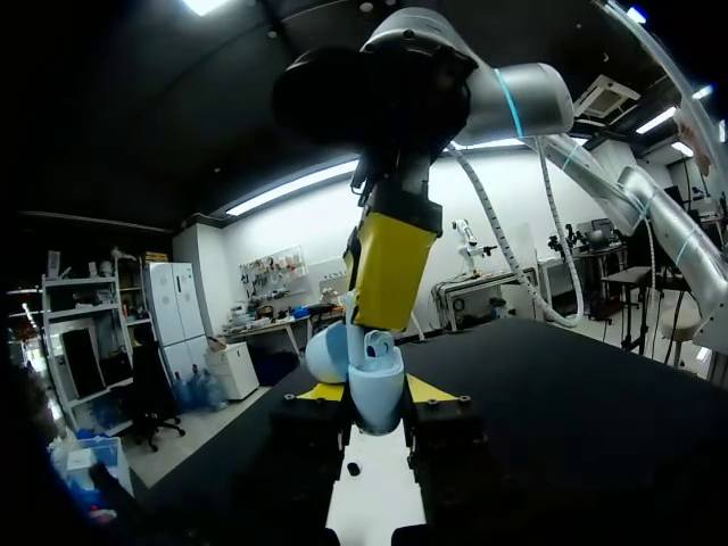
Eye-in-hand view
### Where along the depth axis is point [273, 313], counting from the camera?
Around 3.26 m.

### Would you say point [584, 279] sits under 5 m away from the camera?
Yes.

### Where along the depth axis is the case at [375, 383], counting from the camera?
Around 0.08 m.

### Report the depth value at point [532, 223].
Around 2.79 m.

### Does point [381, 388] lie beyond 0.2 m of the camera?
No.

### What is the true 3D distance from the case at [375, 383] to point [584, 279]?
Around 4.12 m.

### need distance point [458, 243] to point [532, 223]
Around 1.18 m.

